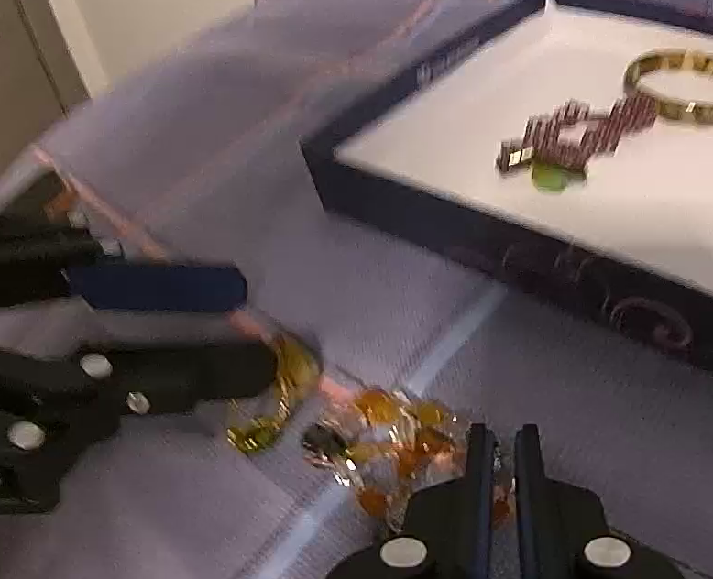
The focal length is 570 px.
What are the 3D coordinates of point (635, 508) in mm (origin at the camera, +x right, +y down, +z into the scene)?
(64, 53, 115)

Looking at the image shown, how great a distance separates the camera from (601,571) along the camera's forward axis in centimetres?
6.8

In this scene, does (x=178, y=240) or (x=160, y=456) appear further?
(x=178, y=240)

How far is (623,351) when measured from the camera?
14.4 centimetres

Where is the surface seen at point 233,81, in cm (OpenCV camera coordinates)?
(-8.8, -13.6, 35.4)

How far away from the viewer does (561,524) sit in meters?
0.08

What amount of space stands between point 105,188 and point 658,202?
29.2 centimetres

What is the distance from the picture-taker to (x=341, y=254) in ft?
0.68

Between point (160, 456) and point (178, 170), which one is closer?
point (160, 456)

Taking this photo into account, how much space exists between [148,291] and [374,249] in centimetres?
8.2

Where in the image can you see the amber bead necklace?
(401, 432)

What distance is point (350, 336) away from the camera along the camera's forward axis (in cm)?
17.9

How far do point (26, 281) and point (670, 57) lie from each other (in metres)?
0.29

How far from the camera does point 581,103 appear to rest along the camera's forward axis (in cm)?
23.2

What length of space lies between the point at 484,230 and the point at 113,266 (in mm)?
117

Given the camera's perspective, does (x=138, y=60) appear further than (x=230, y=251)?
Yes

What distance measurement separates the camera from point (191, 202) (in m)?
0.27

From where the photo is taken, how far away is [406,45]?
32.2 cm
